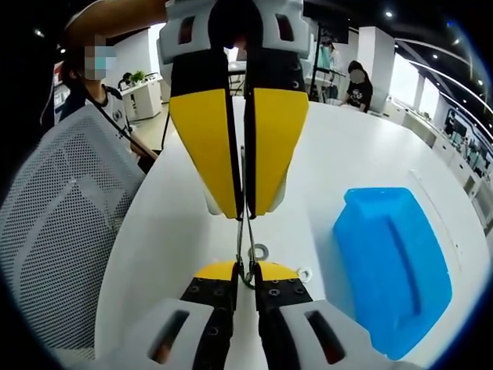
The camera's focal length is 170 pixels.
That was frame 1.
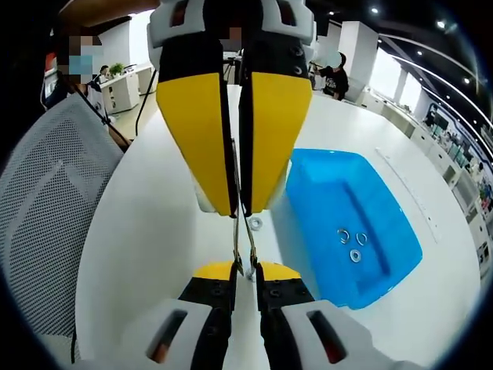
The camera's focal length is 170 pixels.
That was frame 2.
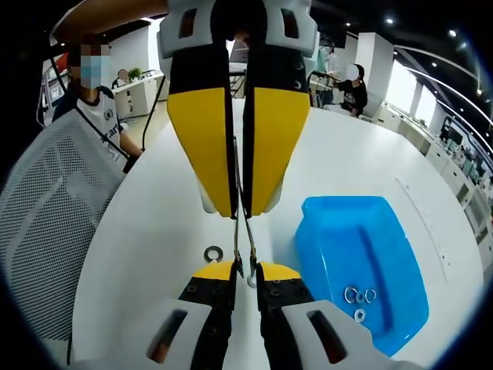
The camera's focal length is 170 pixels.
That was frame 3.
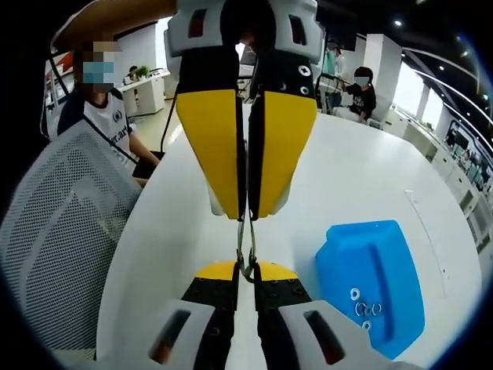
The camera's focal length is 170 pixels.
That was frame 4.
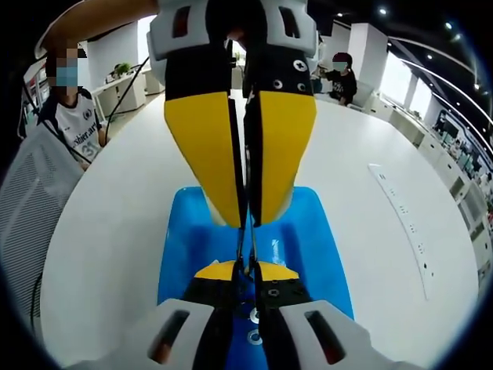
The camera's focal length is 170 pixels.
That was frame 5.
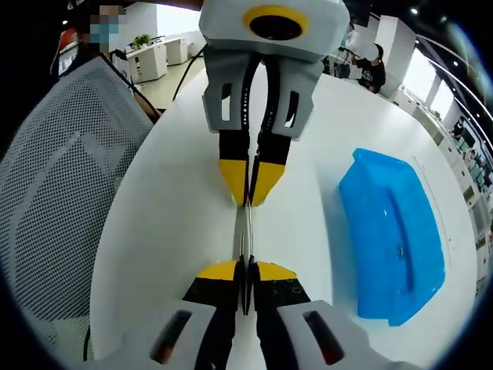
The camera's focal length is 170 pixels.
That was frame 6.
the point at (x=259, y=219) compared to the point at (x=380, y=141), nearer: The point at (x=259, y=219)
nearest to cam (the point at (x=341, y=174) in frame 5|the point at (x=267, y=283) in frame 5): The point at (x=267, y=283) in frame 5
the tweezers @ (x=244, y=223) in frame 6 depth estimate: 14.2cm
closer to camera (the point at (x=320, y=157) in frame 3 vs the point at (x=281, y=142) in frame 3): The point at (x=281, y=142) in frame 3
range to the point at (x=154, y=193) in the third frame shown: 20.7cm
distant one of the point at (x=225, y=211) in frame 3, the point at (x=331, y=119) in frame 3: The point at (x=331, y=119) in frame 3
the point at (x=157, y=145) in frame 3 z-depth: 30.5cm
